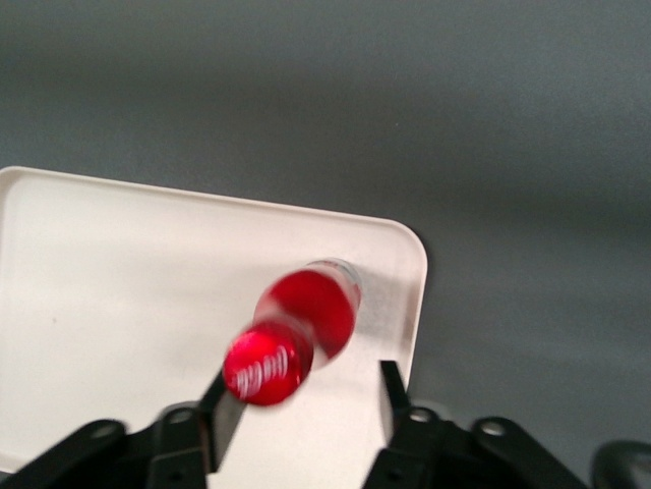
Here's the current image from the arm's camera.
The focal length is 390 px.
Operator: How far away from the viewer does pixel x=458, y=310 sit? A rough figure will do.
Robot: 30 cm.
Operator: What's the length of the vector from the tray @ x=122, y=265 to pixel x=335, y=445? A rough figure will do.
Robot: 23 cm.
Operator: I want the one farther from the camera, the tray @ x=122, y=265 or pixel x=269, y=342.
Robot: The tray @ x=122, y=265.
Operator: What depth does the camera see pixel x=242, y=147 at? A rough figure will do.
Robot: 32 cm.
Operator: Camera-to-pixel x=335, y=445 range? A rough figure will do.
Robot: 32 cm.
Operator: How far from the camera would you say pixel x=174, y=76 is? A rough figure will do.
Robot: 32 cm.
